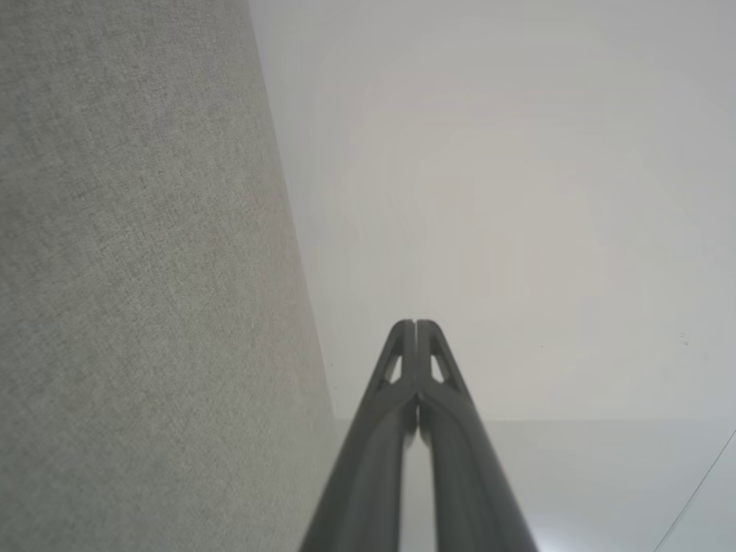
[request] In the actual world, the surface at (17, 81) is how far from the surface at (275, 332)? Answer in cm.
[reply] 23.8 cm
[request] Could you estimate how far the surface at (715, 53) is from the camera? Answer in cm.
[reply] 35.1 cm
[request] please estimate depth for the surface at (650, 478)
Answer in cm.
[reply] 64.9 cm
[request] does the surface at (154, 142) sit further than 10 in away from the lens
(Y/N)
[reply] N
